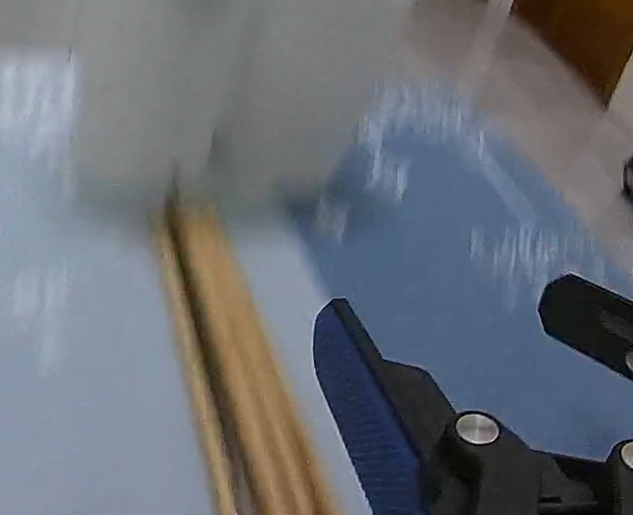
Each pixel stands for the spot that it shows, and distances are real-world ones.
<question>What is the direct line distance between point column 630, row 374 and point column 469, row 355? Round it.</question>
<answer>Approx. 0.13 m</answer>
<question>distance between point column 192, row 408 and point column 5, row 25? Round it.</question>
<answer>Approx. 1.47 m</answer>
<question>Is point column 192, row 408 out past 0.39 m from the camera? Reply YES or NO.</question>
<answer>NO</answer>
<question>Hey, which is nearer the camera, point column 5, row 25 or point column 630, row 374?</question>
<answer>Point column 630, row 374</answer>
<question>Seen from the camera, which is farther off, point column 567, row 110 or point column 469, row 355?</question>
<answer>Point column 567, row 110</answer>
<question>the depth at point column 54, row 285? Round it.</question>
<answer>Approx. 0.22 m</answer>
<question>Estimate the camera's range to point column 121, row 165. Round it.</question>
<answer>Approx. 0.26 m</answer>
